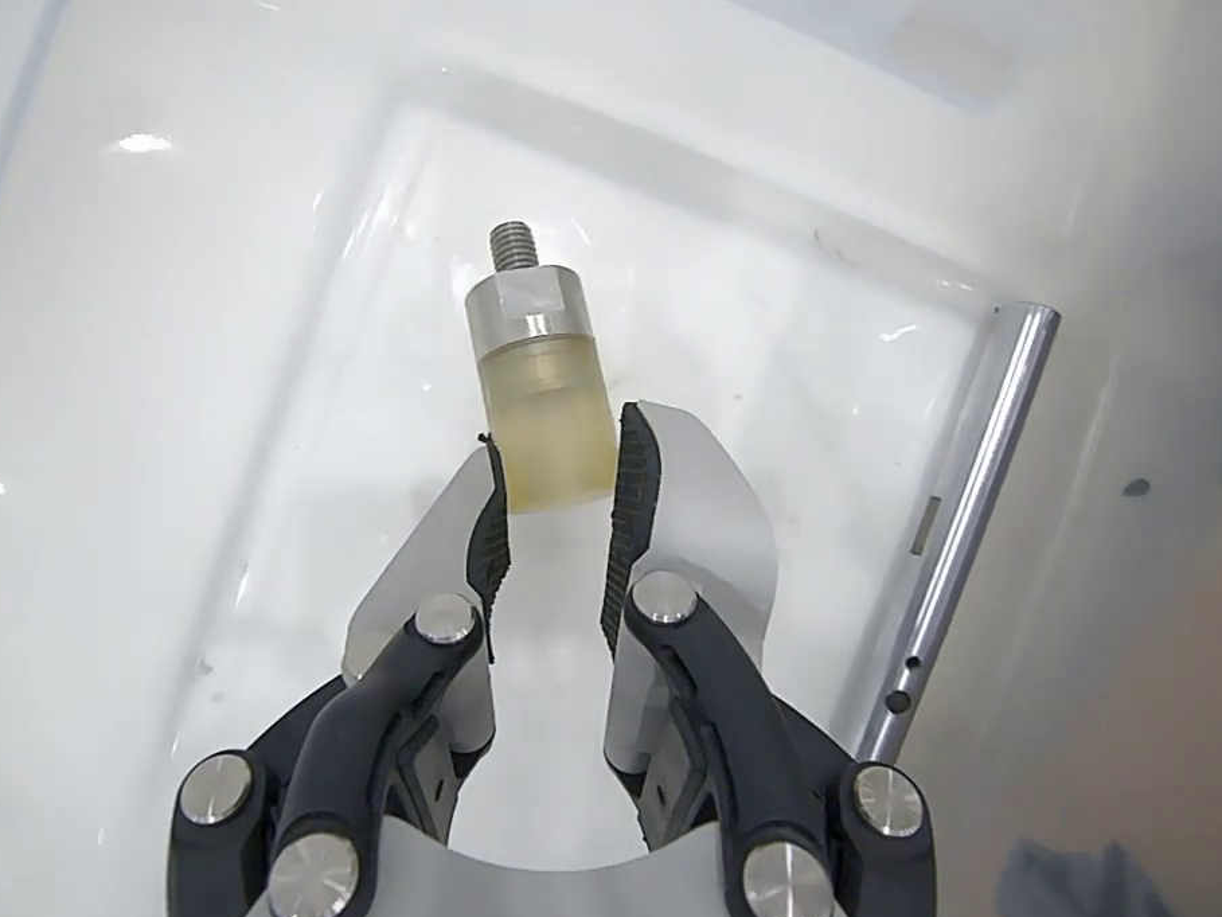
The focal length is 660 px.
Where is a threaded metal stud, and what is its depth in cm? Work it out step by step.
Position in the image: (541, 383)
Edge pixels: (501, 224), (571, 505)
Apparent size = √((571 − 501)² + (505 − 224)²) = 290 px
Actual size ≈ 5.7 cm
Distance from the camera = focal length × actual size / apparent size = 660 × 5.7 / 290 = 13.0 cm
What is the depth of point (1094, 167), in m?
0.159
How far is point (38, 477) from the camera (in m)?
0.156
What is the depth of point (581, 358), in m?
0.123
